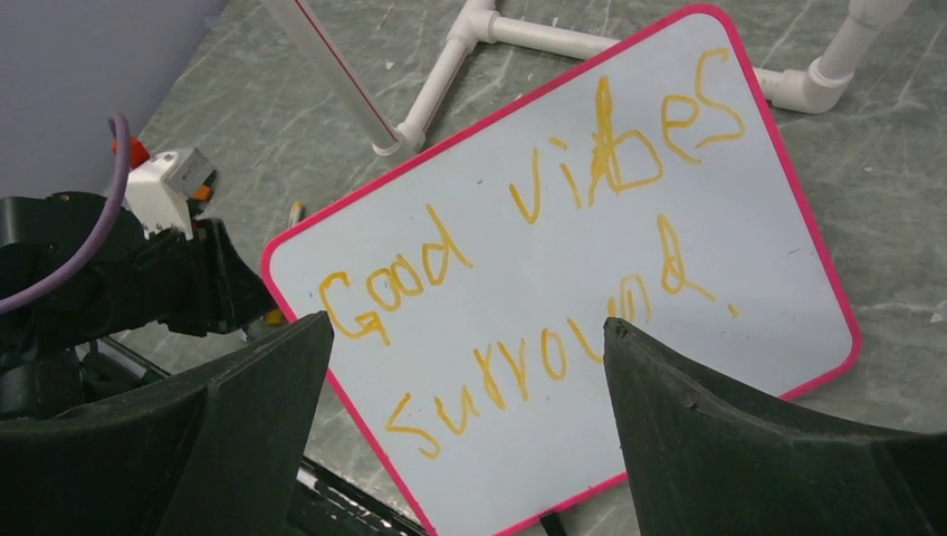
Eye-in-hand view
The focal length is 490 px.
To center on the board located at (606, 206), the arm must translate right.
Depth-wise, along the approach, the board located at (606, 206) lies in front of the fingers by 15.7 centimetres.
